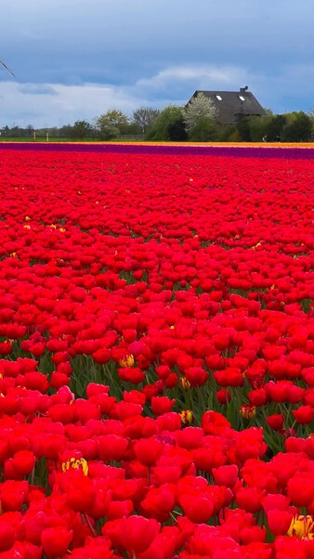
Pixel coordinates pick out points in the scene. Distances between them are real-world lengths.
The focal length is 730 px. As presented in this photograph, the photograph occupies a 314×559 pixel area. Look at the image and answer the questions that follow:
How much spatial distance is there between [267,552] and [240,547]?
6 cm

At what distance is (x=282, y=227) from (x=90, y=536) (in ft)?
25.3

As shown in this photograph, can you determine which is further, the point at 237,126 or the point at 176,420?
the point at 237,126

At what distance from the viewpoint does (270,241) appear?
27.5 feet

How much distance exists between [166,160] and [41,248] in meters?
21.1

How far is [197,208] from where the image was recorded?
11.1 m

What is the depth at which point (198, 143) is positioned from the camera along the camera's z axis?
55668 millimetres

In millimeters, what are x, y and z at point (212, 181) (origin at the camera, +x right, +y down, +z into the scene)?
(1287, -2282, 17104)

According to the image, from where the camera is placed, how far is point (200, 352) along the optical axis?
3476 millimetres

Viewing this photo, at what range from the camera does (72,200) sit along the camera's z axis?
12.8 m

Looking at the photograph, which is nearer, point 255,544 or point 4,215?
point 255,544

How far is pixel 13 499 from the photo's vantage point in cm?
201

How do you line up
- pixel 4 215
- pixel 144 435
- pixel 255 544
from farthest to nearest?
pixel 4 215 > pixel 144 435 > pixel 255 544

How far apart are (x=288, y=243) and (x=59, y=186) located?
8.22 metres

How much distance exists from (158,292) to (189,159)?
24.1 meters

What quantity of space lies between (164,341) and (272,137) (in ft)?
188

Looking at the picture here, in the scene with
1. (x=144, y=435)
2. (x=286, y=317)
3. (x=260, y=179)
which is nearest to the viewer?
(x=144, y=435)

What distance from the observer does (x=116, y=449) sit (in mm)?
2287

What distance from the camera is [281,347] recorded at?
11.3 feet

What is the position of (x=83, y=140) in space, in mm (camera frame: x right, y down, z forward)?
(-7250, -13635, 72106)

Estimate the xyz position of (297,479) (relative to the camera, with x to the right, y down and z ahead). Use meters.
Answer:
(0.38, 0.54, 1.97)

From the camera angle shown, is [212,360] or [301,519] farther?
[212,360]

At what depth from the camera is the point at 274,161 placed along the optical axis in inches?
1048
